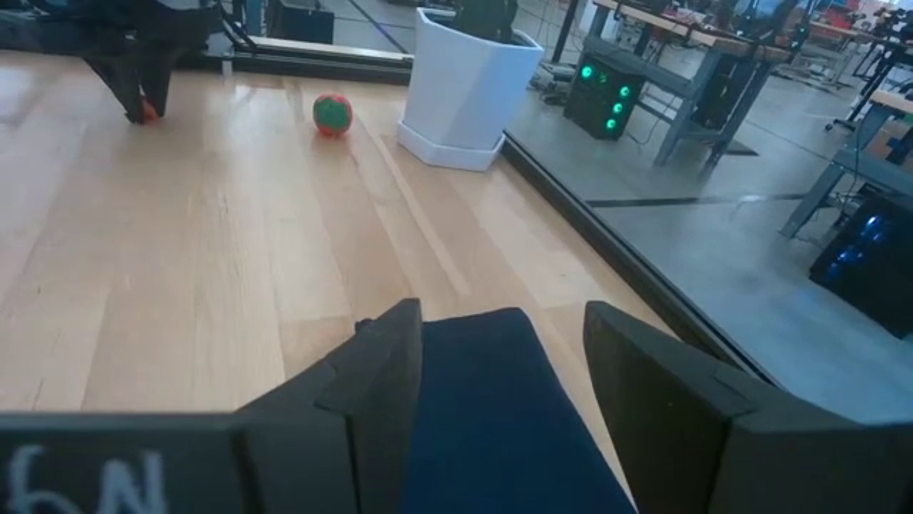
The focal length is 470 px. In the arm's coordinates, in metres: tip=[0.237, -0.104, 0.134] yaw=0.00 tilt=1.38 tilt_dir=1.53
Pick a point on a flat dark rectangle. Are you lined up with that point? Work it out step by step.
Flat dark rectangle: pixel (492, 416)
Spot straight below the gripper: below the picture
Offset right in the picture ≈ 0.038 m
Offset up in the picture ≈ 0.084 m
Picture right, in the arm's axes = (cos(yaw), sin(yaw)) = (cos(0.00), sin(0.00)) = (1.000, 0.000)
Picture up, in the arm's axes = (-sin(yaw), cos(yaw)) = (0.000, 1.000)
Move = offset right × picture right + offset up × picture up = 0.038 × (1.000, 0.000) + 0.084 × (0.000, 1.000) = (0.038, 0.084) m
Goal = tip + move = (0.237, -0.104) + (0.038, 0.084) = (0.275, -0.020) m
Length of the move = √(0.038² + 0.084²) = 0.092 m
Lined up (within 0.02 m)? 0.092 ≥ 0.02, so no
